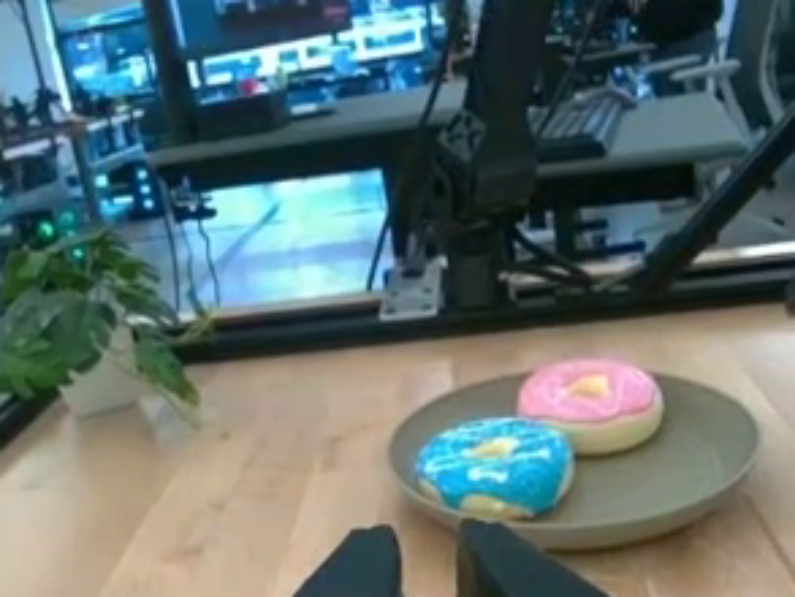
Input: In the picture, would the grey plate at (638, 487) be moved right or left to get to the blue mini donut at (495, 468)?
(a) left
(b) right
Output: a
Input: Given a maximum jaw aperture of 10 centimetres, is the pink donut at (595, 397) narrow enough to be grasped between the jaws?
(a) Yes
(b) No
Output: a
Input: To bring the pink donut at (595, 397) over to the grey plate at (638, 487), does the robot need to move it down or up in the image?
(a) down
(b) up
Output: a
